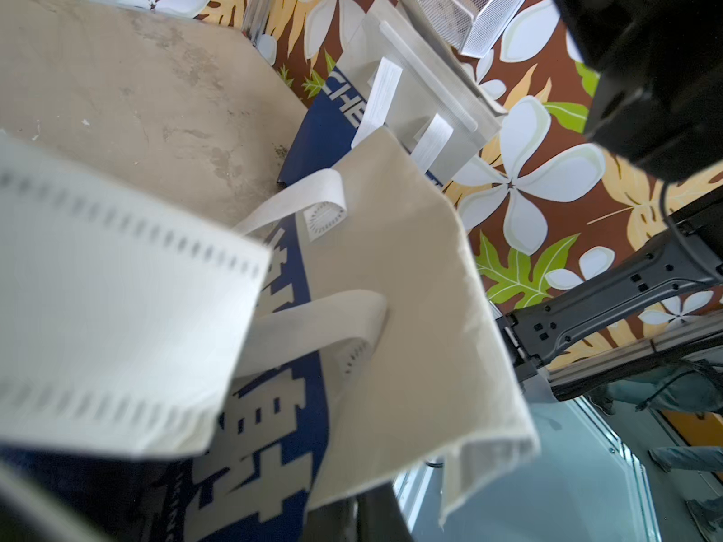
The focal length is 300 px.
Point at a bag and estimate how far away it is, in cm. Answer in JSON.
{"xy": [392, 83], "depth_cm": 33.8}
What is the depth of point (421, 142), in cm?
33.5
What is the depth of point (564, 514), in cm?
47.4
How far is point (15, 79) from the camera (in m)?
0.334
